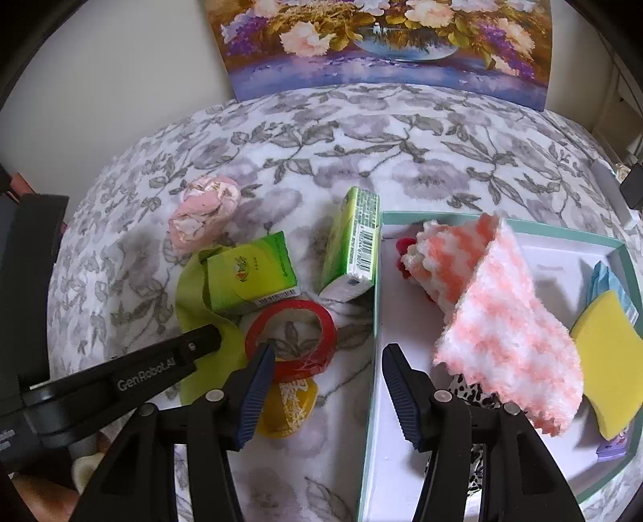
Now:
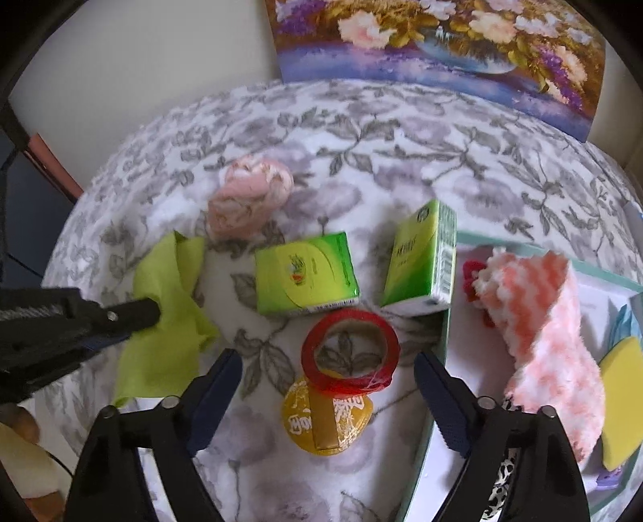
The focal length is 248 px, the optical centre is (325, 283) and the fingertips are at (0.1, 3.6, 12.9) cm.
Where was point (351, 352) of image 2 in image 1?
[297, 340]
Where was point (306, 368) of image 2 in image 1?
[249, 355]
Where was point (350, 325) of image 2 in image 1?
[291, 314]
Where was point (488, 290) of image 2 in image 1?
[415, 263]
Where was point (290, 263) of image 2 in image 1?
[236, 264]
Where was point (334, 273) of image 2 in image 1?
[272, 267]
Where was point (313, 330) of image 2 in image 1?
[256, 321]
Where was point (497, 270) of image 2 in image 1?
[422, 242]
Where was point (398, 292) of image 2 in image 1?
[327, 277]
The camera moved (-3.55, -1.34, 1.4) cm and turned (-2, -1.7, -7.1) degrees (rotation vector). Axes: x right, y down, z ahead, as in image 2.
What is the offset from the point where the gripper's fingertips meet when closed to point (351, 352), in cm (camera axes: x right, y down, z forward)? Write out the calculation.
Same point in image 1: (297, 340)
Lens distortion: small
Without the rotation = (297, 340) rotated by (2, 1.7, 7.1) degrees = (298, 327)
Parallax in x = 298 - 351 = -53 px
Pixels from centre = 298 - 325 = -27 px
Depth = (focal length · move right - pixels from centre · move ahead) / parallax = (248 · (-3.55) - (-27) · 1.4) / (-53) = (-880.4 - (-37.8)) / (-53) = -842.6 / (-53) = 15.9 cm
Right of the camera ≈ 1.7 cm
Down from the camera ≈ 4.6 cm
Offset = (right, down, depth) - fingertips = (1.7, 4.6, 15.9) - (0.1, 3.6, 12.9) = (1.6, 1.0, 3.0) cm
Would closing now pinch that exact spot? no
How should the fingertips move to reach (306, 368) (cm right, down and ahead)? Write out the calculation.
Same point in image 1: (249, 355)
Lens distortion: too large to triangulate
Depth by eye ≈ 13.0 cm
Right of the camera ≈ -1.1 cm
Down from the camera ≈ 4.7 cm
Offset = (right, down, depth) - fingertips = (-1.1, 4.7, 13.0) - (0.1, 3.6, 12.9) = (-1.2, 1.1, 0.1) cm
Would closing now pinch that exact spot? maybe
